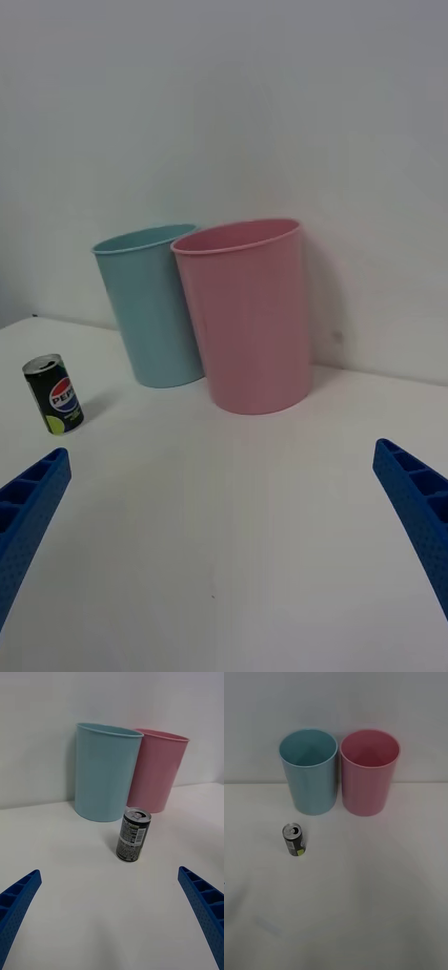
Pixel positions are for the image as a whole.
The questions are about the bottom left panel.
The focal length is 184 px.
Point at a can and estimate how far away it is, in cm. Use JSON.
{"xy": [132, 834], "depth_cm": 34.2}
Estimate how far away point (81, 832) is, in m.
0.45
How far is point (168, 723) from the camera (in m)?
0.61
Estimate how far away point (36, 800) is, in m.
0.52
